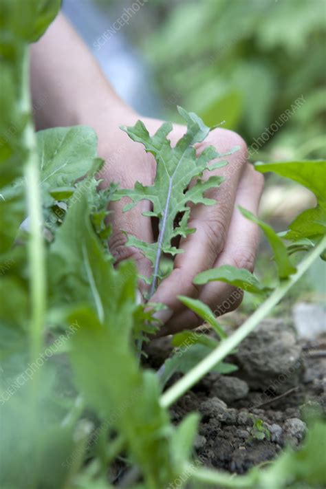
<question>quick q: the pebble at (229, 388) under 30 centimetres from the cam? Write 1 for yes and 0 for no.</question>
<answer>0</answer>
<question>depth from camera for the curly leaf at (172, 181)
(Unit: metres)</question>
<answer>approx. 0.420 metres</answer>
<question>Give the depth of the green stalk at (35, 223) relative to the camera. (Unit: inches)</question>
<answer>approx. 12.0 inches</answer>
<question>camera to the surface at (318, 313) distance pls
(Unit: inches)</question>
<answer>approx. 22.9 inches</answer>
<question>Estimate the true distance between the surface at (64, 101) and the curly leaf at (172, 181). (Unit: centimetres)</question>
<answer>approx. 22.8 centimetres</answer>
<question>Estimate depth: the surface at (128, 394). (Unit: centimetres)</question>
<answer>approx. 29.2 centimetres</answer>
